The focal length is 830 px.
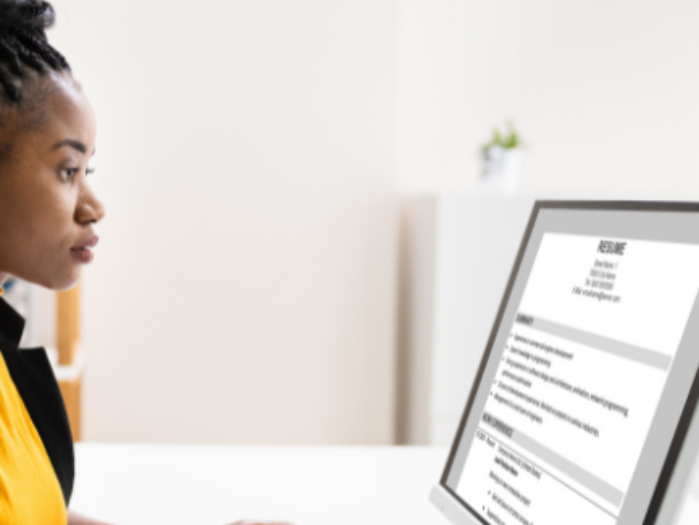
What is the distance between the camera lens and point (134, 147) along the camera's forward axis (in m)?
2.31

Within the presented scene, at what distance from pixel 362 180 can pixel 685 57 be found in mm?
1156

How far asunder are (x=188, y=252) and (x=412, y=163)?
2.50 ft

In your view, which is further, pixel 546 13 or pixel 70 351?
pixel 546 13

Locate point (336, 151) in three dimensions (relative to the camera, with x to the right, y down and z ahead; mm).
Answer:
(-40, -321, 2392)

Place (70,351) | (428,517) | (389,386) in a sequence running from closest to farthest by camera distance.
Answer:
1. (428,517)
2. (70,351)
3. (389,386)

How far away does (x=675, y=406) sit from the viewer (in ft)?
1.97

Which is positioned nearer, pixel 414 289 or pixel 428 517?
pixel 428 517

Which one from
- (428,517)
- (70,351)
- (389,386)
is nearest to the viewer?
(428,517)

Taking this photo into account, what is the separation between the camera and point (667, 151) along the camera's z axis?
9.06 ft

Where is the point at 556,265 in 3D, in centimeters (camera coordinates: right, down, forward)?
(19, 0, 79)

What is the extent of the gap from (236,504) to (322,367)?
1.43 meters

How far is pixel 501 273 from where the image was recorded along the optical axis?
2.32m

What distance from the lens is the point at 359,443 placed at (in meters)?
2.46

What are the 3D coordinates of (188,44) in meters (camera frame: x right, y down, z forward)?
(-0.46, -0.62, 2.31)

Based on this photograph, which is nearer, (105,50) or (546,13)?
(105,50)

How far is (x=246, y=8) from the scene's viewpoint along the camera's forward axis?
7.64 ft

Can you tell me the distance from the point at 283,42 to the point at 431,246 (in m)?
0.71

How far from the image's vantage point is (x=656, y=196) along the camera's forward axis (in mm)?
2702

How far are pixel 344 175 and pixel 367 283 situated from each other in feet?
1.07

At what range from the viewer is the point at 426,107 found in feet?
8.63

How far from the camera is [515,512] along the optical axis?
28.8 inches

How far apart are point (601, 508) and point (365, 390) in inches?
72.6
